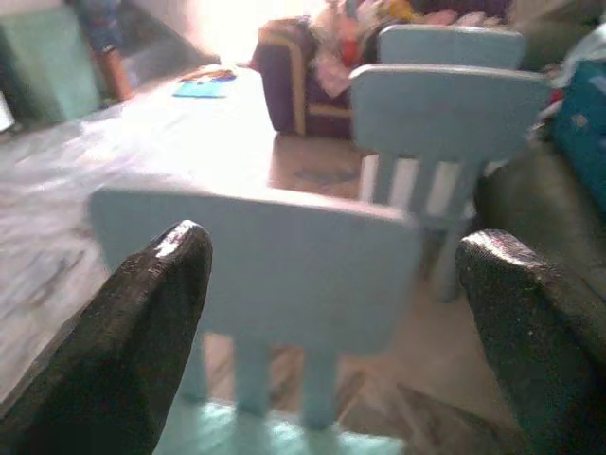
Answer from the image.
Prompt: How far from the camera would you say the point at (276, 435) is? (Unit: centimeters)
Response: Approx. 48.4 cm

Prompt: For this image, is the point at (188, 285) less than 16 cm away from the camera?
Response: Yes

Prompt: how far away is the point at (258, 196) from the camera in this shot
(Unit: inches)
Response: Approx. 15.4 in

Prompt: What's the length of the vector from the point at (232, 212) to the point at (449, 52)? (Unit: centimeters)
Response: Approx. 90.4 cm

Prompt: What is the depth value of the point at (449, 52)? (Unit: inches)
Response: Approx. 40.6 in

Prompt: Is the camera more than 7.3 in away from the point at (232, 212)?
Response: Yes

